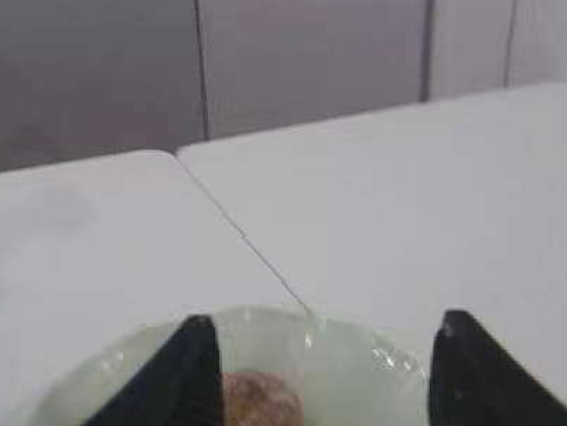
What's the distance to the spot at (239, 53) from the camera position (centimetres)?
Approx. 104.4 cm.
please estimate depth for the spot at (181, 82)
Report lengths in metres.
Approx. 1.027 m.
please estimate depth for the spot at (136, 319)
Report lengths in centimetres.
Approx. 50.3 cm.
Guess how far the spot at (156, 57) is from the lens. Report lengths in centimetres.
Approx. 99.5 cm.
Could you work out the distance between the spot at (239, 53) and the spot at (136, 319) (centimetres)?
Approx. 62.7 cm.
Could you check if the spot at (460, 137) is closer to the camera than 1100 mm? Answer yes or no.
Yes.
